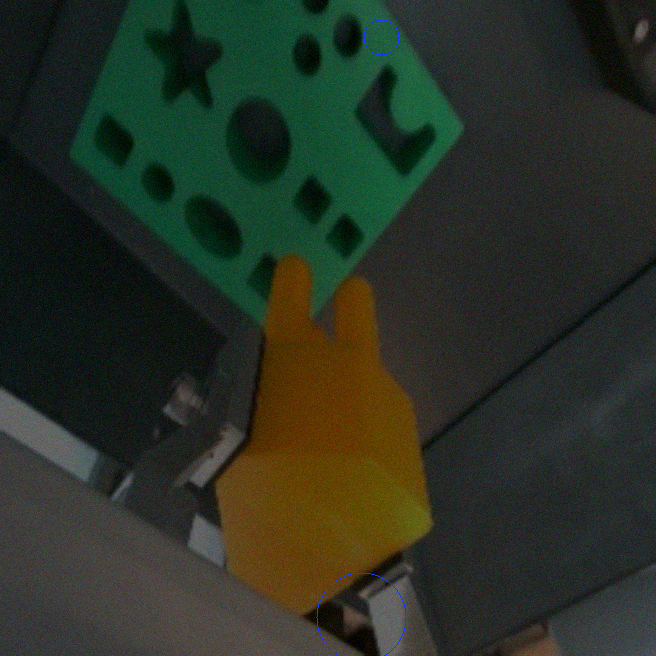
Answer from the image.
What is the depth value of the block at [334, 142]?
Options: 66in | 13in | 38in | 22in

13in

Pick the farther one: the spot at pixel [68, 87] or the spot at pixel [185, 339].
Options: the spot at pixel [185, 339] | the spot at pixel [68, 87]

the spot at pixel [185, 339]

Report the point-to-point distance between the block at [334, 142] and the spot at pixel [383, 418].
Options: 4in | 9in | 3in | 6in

9in

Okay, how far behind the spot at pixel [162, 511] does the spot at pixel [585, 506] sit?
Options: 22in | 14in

14in

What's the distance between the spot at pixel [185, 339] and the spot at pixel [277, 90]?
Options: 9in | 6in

9in

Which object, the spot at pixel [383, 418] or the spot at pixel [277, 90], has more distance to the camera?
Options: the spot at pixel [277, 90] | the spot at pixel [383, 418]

the spot at pixel [277, 90]

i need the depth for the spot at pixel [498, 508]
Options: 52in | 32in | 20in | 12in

20in

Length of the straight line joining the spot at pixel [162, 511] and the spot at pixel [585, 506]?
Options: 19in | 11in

19in

